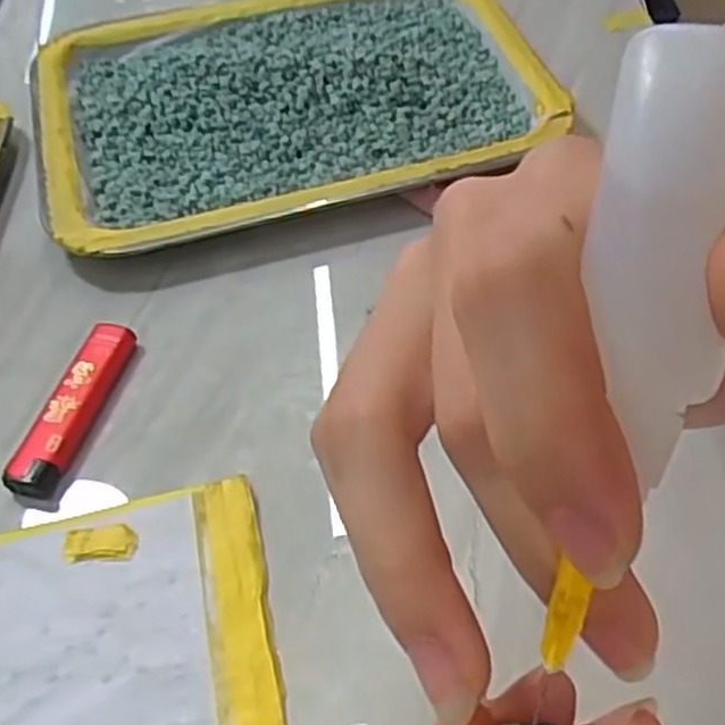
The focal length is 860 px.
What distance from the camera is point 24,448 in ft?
1.10

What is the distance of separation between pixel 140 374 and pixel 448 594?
0.26 metres

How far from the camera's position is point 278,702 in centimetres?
27.9

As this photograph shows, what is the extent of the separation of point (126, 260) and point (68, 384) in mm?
70

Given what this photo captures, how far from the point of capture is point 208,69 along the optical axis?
17.77 inches

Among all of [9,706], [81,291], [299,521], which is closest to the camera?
[9,706]

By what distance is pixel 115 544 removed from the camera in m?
0.31

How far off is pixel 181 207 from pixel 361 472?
0.30 meters

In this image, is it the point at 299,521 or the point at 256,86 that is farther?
the point at 256,86

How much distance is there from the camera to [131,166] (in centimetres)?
43.8

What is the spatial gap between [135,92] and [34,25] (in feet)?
0.57

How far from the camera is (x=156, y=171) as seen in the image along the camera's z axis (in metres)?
0.43

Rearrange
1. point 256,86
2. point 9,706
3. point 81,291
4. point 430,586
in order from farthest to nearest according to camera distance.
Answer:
point 256,86 > point 81,291 > point 9,706 > point 430,586

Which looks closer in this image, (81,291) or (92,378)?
(92,378)

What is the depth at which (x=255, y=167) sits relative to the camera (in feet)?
1.41

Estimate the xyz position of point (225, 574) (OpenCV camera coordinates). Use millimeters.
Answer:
(-47, 73, 304)

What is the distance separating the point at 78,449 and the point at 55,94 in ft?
0.72

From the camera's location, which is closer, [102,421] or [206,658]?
[206,658]

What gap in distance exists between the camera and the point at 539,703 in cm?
13.8

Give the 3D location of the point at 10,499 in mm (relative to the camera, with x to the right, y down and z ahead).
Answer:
(-132, 51, 334)

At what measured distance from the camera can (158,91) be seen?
452 millimetres

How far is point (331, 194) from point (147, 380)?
119 millimetres

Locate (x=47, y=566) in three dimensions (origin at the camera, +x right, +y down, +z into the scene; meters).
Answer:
(-0.110, 0.071, 0.311)
